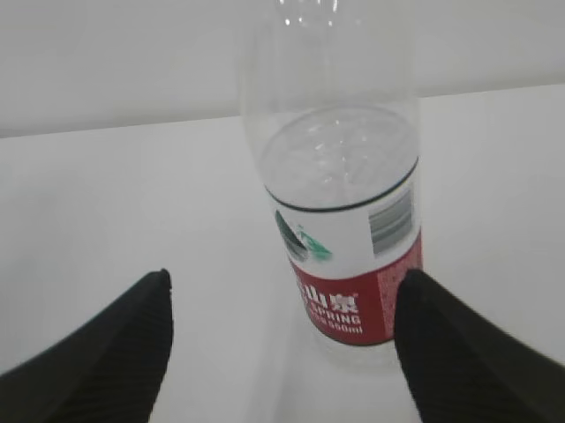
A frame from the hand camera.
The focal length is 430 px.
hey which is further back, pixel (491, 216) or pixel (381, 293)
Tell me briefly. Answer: Farther: pixel (491, 216)
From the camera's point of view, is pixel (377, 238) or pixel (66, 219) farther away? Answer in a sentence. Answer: Pixel (66, 219) lies farther out.
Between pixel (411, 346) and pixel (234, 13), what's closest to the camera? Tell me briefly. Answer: Going with pixel (411, 346).
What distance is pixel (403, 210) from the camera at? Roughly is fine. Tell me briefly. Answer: About 16 cm from the camera.
